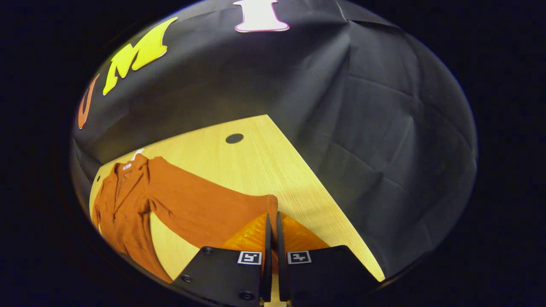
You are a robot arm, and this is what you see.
### Camera-to-spot at (359, 198) range? (Unit: mm) A rough figure will do. Format: JSON
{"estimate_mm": 540}

### How far is the spot at (339, 174) from me, looking through this camera? (Unit: mm) A rough figure will do. Format: JSON
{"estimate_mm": 634}

### Find the distance between the spot at (357, 103) and the camera. (Unit: mm) A rough figure will do. Format: JSON
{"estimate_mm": 462}

